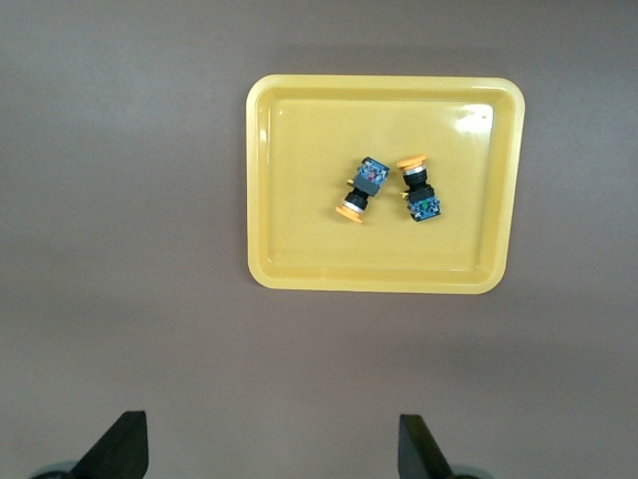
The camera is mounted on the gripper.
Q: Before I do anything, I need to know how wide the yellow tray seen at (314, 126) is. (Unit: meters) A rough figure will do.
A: 0.33 meters
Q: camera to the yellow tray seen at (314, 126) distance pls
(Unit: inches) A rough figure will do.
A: 22 inches
